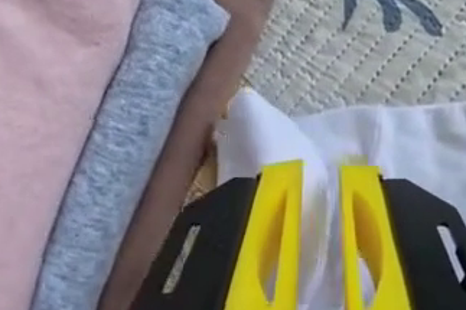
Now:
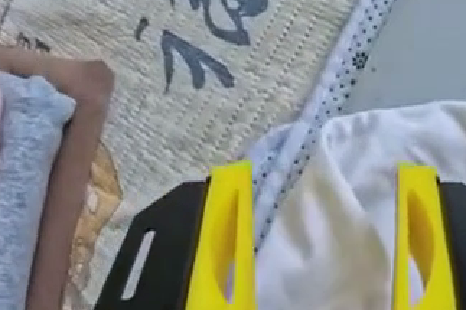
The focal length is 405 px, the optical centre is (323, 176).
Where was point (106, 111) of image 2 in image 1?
[257, 41]
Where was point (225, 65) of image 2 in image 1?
[431, 9]
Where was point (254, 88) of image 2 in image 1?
out of view
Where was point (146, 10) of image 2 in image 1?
out of view
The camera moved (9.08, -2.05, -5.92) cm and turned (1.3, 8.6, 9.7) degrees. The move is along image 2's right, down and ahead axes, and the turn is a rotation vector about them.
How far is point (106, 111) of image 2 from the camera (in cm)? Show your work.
Match in image 1: (257, 41)
Lens distortion: too large to triangulate
Depth by eye ≈ 32.7 cm
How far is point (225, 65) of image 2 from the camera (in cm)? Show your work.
Match in image 1: (431, 9)
Lens distortion: too large to triangulate
Depth by eye ≈ 30.6 cm
